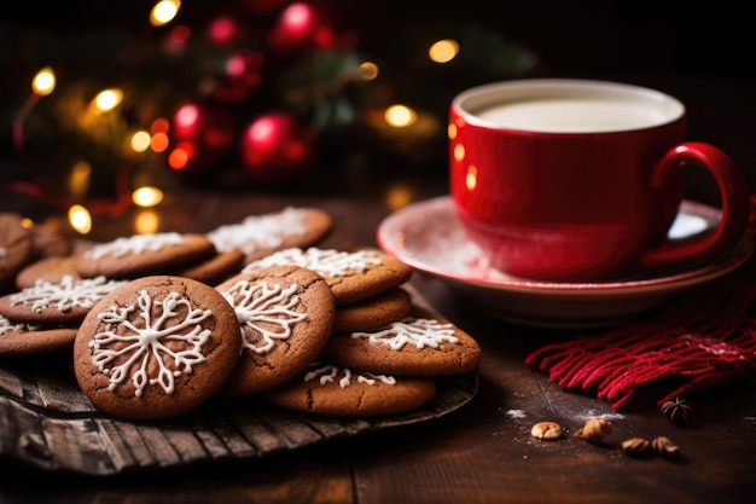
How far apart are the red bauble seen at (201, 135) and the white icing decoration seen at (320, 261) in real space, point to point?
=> 26.6 cm
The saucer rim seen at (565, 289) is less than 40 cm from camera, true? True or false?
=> false
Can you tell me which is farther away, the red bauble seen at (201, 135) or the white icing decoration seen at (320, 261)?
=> the red bauble
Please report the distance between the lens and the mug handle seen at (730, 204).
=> 52.7 cm
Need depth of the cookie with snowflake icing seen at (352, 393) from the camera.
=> 46.7 cm
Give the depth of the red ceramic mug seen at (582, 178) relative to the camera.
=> 53.4 cm
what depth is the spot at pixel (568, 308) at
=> 53.4 cm
